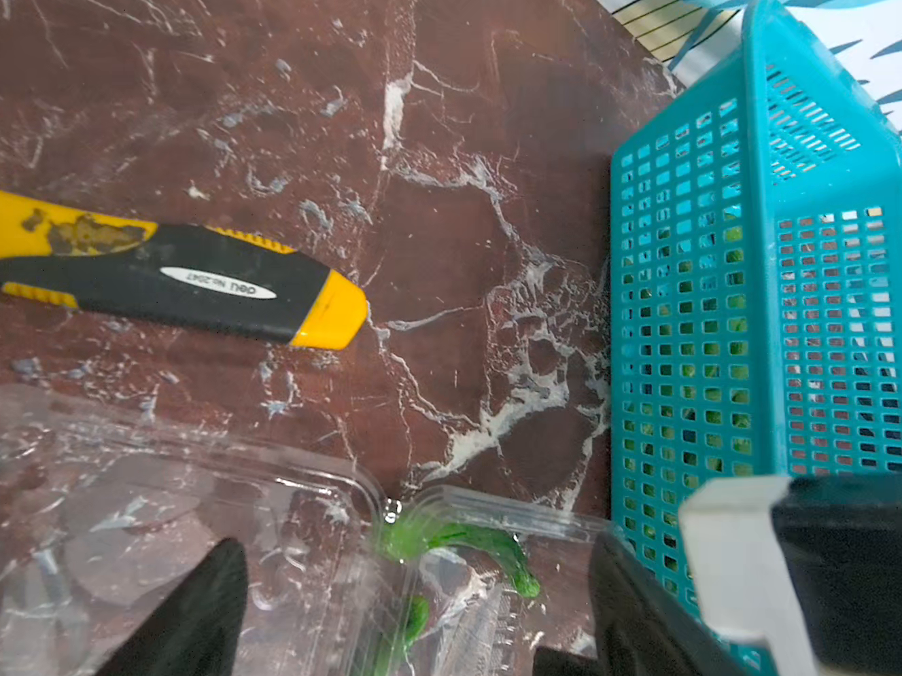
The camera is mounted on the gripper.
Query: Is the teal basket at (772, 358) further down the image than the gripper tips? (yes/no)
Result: No
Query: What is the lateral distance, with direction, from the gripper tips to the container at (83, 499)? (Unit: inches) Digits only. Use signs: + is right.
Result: -4.3
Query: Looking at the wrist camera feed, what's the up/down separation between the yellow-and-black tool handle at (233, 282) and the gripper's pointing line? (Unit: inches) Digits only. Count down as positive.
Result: -0.7
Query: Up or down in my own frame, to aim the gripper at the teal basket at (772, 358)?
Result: down
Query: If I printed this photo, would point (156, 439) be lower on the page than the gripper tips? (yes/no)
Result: No
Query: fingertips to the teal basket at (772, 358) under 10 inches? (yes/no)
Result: Yes
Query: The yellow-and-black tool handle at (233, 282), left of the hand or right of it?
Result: left
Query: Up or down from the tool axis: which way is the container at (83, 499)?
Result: down
